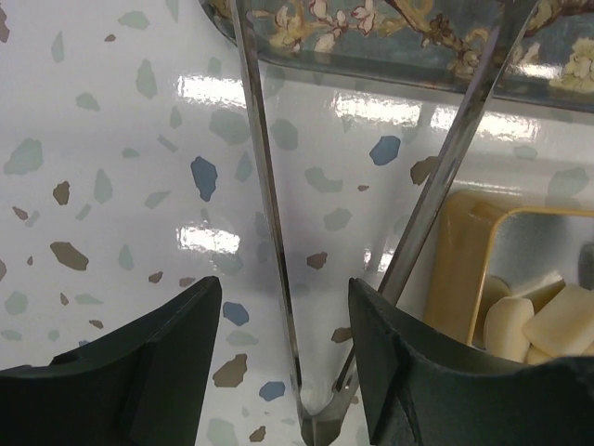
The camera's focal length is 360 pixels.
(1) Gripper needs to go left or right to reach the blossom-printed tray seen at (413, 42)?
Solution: Relative to my fingers, the blossom-printed tray seen at (413, 42) is on my right.
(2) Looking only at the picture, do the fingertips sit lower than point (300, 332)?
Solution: No.
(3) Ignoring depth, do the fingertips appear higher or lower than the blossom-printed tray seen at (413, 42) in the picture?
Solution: The fingertips are lower in the picture.
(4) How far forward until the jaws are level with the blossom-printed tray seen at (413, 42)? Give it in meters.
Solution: Looking down the gripper's axis, the fingertips are behind the blossom-printed tray seen at (413, 42) by 0.08 m.
